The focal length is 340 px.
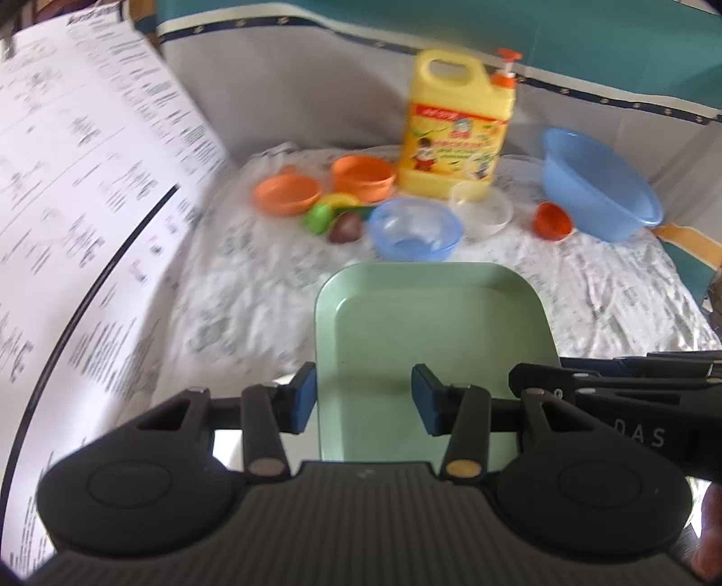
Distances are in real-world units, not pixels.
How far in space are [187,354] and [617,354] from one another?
48.5 cm

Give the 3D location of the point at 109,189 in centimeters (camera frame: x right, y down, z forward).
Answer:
(-32.5, -12.8, 32.4)

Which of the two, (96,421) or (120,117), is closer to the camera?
(96,421)

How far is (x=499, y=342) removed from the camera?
180mm

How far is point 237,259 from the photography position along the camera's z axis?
14.97 inches

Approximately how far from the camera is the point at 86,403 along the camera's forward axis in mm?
229

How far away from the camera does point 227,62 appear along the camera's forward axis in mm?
490

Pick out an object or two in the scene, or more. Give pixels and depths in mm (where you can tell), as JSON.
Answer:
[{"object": "large blue basin", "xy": [596, 189]}, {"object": "clear bowl", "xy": [483, 208]}, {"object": "pale green rectangular tray", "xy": [429, 325], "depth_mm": 183}, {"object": "yellow detergent bottle", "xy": [456, 126], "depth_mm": 418}, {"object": "blue bowl", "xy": [415, 230], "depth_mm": 432}, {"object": "big printed sheet", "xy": [90, 203], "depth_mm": 295}]

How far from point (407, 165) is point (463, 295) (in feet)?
1.118

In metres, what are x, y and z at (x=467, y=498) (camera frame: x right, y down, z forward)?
(0.019, 0.039, 0.051)

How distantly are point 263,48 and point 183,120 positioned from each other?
19.7 centimetres

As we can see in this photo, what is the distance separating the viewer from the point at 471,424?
3.11 inches

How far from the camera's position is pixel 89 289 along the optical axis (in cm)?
27.1

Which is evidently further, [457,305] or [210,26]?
[210,26]

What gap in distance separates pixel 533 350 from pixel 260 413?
15.7cm

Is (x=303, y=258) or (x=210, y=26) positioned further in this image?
(x=210, y=26)

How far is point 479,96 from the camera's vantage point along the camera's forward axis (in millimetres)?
384

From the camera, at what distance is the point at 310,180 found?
475mm
